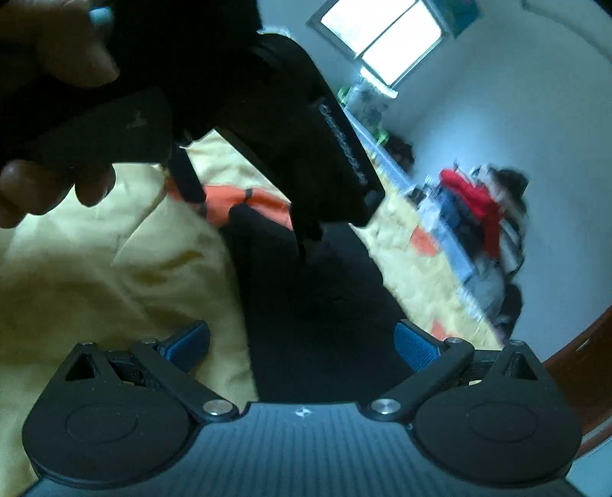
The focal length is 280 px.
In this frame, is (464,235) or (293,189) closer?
(293,189)

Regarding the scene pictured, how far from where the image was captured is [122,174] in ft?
0.540

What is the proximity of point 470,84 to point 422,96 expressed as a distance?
0.586 metres

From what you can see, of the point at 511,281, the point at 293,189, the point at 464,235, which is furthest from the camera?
the point at 511,281

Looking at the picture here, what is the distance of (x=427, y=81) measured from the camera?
2294 millimetres

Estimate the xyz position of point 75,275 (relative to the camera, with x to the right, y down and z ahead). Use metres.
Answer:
(-0.108, 0.008, 0.104)

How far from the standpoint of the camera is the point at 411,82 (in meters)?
2.272

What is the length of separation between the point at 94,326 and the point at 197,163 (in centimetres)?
17.6

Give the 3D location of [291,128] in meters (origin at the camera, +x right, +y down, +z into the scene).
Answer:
(-0.005, -0.047, 0.097)

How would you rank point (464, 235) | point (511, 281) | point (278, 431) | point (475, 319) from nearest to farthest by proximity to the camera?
point (278, 431), point (475, 319), point (464, 235), point (511, 281)

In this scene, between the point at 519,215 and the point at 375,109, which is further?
the point at 375,109

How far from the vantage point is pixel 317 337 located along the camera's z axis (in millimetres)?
187

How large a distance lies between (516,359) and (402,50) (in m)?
2.843

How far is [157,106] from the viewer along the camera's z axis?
0.274 ft

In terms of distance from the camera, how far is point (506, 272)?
1.715m

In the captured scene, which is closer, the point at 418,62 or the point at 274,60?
the point at 274,60

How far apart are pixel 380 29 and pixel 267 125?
2.593 m

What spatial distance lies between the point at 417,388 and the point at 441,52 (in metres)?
3.152

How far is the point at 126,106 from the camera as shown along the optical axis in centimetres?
7.2

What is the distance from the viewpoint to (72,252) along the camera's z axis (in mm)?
109

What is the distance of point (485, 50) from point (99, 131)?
3.591m

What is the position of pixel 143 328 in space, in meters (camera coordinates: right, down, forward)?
(-0.076, 0.033, 0.117)

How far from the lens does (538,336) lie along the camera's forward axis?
66.86 inches
